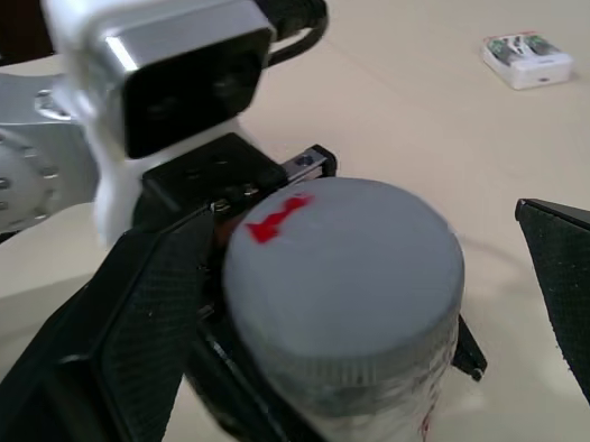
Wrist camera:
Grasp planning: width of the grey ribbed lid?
Around 4.7 centimetres, I'd say.

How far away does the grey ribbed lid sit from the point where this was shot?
Roughly 7.9 centimetres from the viewpoint.

